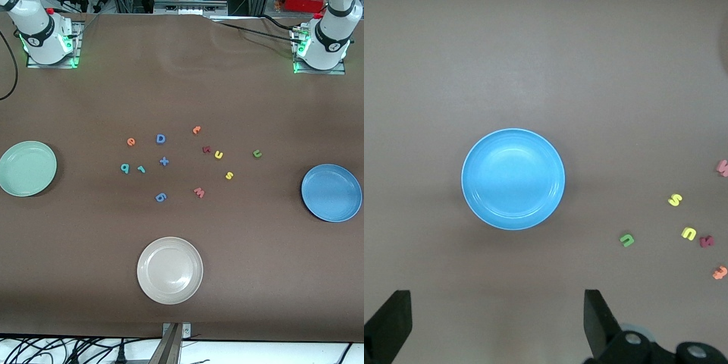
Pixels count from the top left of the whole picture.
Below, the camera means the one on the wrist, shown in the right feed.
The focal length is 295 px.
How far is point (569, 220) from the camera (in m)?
0.60
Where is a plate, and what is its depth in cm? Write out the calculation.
Pixel: (513, 179)
Edge pixels: (461, 179), (565, 179)
Span in pixels = 565 - 461 = 104 px
True span ≈ 19.8 cm
Distance from the camera = focal length * true span / span in pixels = 295 * 19.8 / 104 = 56.2 cm
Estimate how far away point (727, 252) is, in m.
0.62
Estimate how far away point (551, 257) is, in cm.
61.6
